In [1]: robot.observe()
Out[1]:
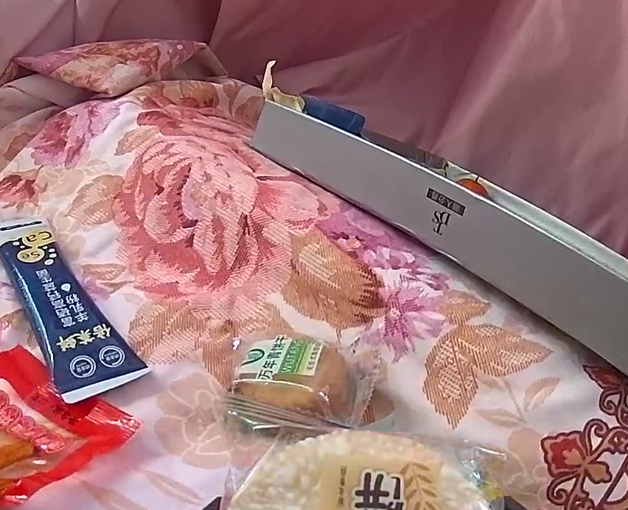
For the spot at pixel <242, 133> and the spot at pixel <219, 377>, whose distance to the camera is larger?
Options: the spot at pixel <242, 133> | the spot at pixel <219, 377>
the spot at pixel <242, 133>
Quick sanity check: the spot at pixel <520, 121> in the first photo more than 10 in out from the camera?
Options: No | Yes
Yes
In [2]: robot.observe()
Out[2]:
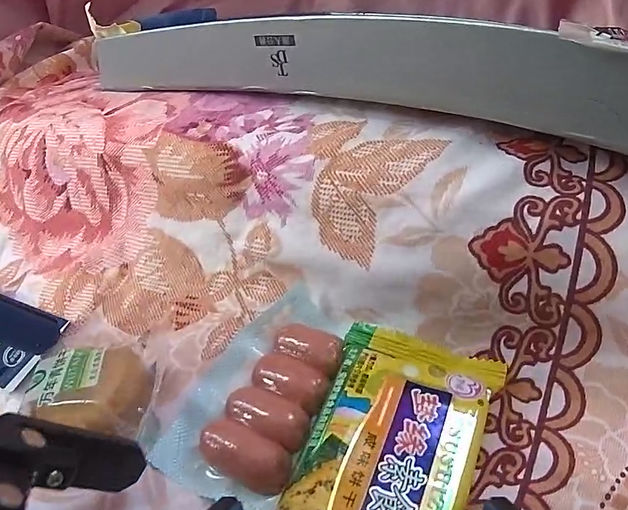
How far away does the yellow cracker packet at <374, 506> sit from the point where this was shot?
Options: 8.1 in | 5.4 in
5.4 in
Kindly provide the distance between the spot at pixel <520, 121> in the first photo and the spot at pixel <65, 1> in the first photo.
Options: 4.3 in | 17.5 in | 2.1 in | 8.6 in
17.5 in
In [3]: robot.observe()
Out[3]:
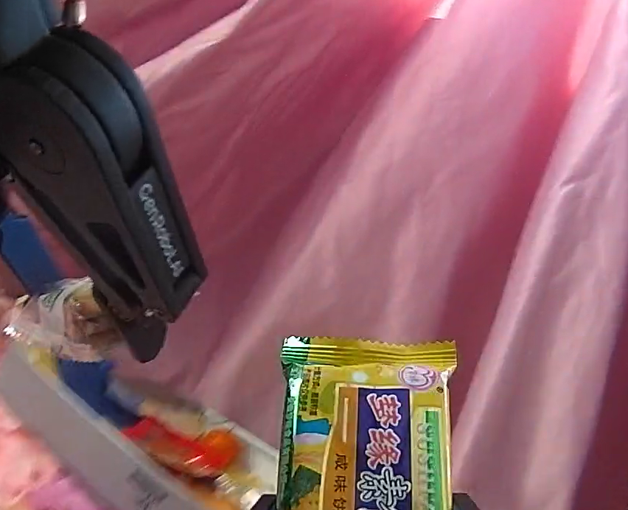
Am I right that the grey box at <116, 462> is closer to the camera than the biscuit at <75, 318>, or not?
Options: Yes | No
No
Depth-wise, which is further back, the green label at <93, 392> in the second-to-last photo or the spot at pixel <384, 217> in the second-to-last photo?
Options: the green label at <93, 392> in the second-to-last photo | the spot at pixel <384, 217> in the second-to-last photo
the spot at pixel <384, 217> in the second-to-last photo
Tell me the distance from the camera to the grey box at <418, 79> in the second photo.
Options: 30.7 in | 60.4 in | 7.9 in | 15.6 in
7.9 in
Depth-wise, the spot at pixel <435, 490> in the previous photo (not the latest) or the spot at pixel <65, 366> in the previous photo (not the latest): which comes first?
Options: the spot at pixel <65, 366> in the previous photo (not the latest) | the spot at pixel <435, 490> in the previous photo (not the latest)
the spot at pixel <435, 490> in the previous photo (not the latest)
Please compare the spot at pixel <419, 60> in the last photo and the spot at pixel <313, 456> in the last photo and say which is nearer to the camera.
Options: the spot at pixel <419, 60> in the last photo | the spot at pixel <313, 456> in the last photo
the spot at pixel <313, 456> in the last photo
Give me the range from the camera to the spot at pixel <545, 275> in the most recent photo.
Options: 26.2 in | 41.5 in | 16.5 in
16.5 in
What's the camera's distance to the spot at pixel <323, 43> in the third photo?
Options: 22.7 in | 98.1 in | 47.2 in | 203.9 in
22.7 in
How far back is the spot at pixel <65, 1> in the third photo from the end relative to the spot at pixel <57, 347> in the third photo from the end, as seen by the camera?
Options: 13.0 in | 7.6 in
7.6 in
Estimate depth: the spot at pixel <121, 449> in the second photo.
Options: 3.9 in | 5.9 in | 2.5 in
5.9 in
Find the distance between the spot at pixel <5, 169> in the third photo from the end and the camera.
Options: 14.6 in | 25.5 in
14.6 in
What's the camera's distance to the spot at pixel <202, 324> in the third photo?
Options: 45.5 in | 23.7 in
23.7 in
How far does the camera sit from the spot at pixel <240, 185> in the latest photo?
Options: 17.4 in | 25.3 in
25.3 in
